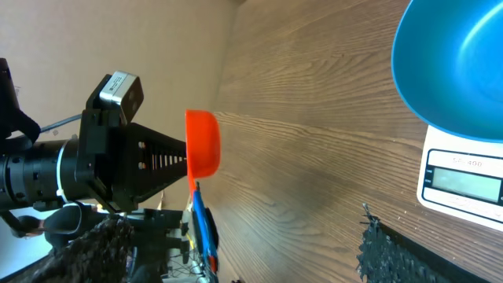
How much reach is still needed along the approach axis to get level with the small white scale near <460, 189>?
Approx. 13.0 cm.
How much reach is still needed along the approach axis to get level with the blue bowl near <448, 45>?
Approx. 18.7 cm.
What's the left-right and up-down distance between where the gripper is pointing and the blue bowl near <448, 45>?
18.9 cm right; 5.3 cm up.
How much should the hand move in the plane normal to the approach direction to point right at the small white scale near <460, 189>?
20.1 cm right; 7.2 cm down.
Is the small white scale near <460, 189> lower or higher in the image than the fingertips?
Higher.
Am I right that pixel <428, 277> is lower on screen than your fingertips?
Yes.
